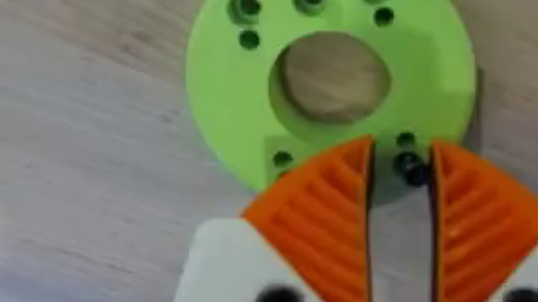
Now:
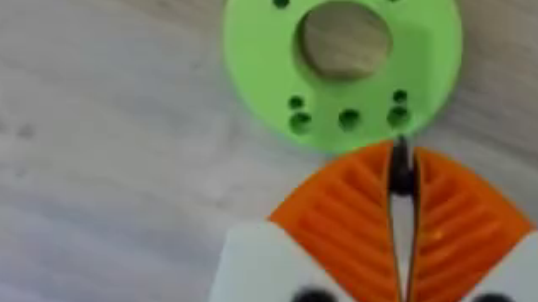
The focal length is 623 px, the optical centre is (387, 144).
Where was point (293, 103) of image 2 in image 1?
[277, 159]
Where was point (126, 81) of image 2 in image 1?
[86, 136]
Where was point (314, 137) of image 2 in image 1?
hidden
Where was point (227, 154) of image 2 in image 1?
[205, 219]
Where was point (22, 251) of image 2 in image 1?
out of view
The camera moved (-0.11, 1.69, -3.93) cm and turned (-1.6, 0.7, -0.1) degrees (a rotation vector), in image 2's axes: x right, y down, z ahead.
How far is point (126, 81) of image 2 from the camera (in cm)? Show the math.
Same point in image 1: (86, 136)
Lens distortion: small
Corrected for the turn = (86, 136) rotated by (1.6, -0.7, 0.1) degrees = (76, 118)
Disparity in x = 76 - 126 = -50 px
Pixels from centre = 76 - 387 = -311 px
Depth = (focal length * move right - pixels from centre * move ahead) / disparity = (623 * (-0.11) - (-311) * (-3.93)) / (-50) = (-68.53 - 1222.23) / (-50) = -1290.76 / (-50) = 25.8 cm
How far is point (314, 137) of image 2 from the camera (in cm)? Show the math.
Same point in image 1: hidden, so can't triangulate
Depth: about 25.2 cm
